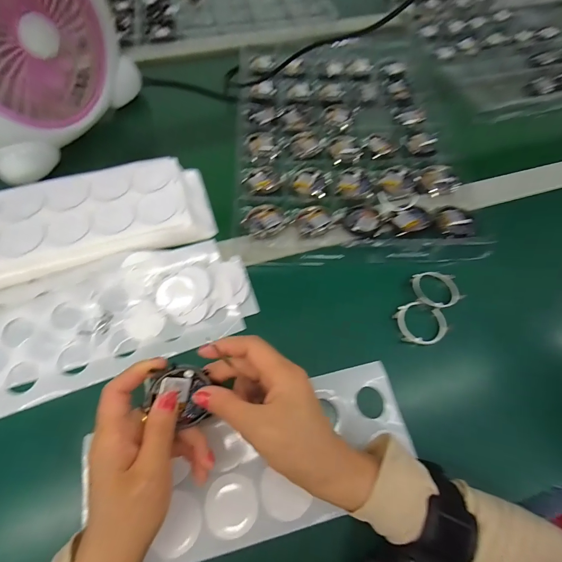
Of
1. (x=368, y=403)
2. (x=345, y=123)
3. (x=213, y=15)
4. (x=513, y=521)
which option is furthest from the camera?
(x=213, y=15)

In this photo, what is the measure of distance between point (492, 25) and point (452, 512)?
0.817 metres

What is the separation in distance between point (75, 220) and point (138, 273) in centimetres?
9.0

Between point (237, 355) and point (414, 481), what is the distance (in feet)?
0.487

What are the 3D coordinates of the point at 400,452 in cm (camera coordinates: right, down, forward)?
(8.6, 12.3, 22.9)

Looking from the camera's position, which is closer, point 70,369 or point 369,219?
point 70,369

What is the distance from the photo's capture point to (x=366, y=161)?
0.438 m

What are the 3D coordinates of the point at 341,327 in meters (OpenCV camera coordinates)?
(0.068, 0.053, 0.362)

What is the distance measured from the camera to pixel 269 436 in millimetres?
208

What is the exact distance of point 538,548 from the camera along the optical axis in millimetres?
199

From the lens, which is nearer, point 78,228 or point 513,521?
point 513,521

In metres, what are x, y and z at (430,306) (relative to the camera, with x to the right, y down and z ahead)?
(0.158, 0.027, 0.337)

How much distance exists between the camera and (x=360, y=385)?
30.2 cm

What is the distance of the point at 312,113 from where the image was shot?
19.19 inches

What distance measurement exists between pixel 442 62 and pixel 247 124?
37.8 centimetres

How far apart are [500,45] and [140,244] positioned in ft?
2.403

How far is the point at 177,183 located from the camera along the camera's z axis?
376 millimetres

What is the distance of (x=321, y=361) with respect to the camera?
361mm

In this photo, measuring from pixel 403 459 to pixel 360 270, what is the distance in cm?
19.3

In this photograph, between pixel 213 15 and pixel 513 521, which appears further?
pixel 213 15

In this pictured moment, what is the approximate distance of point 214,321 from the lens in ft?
1.090

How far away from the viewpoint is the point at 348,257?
0.362 meters

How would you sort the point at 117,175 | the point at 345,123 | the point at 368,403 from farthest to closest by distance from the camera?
the point at 345,123 → the point at 117,175 → the point at 368,403
